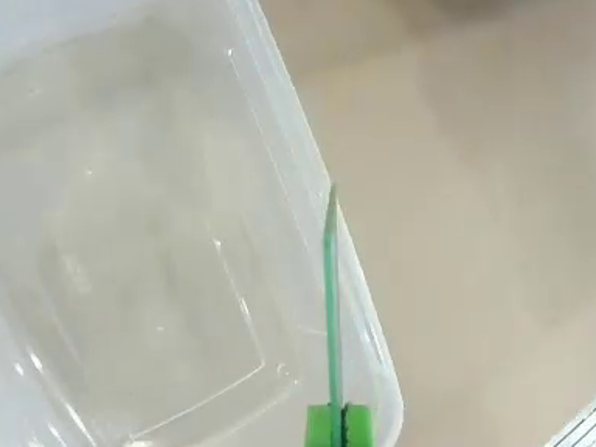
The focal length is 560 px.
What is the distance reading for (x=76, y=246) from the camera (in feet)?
1.10

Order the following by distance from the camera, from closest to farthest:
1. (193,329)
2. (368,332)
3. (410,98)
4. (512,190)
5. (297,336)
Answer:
(368,332) < (193,329) < (297,336) < (410,98) < (512,190)

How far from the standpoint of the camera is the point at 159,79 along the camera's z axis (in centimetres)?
34.0

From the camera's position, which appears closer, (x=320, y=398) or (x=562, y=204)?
(x=320, y=398)

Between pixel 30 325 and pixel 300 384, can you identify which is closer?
pixel 30 325

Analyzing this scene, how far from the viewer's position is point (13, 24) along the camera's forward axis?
0.27m

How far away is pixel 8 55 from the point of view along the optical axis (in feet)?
1.00

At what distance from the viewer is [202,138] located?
1.172ft

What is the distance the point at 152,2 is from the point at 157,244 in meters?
0.15

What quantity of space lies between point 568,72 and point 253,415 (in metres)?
0.42

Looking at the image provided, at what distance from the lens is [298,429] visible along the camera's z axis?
0.40 meters

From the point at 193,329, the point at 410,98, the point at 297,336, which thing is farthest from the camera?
the point at 410,98

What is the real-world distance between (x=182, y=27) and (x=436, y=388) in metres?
0.34

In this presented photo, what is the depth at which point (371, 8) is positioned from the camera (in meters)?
0.40

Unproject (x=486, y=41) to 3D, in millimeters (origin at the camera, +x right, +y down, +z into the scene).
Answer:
(160, -160, 448)

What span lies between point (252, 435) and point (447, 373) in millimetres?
177

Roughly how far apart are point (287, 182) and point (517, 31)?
297mm

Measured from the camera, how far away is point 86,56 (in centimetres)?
32.4

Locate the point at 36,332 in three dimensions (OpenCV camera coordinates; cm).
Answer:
(-16.8, 6.7, 32.7)

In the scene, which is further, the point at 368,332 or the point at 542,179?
the point at 542,179

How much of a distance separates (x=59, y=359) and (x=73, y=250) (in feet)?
0.23

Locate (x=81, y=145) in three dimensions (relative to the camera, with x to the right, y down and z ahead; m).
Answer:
(-0.135, -0.050, 0.331)

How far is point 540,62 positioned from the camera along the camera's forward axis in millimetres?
473
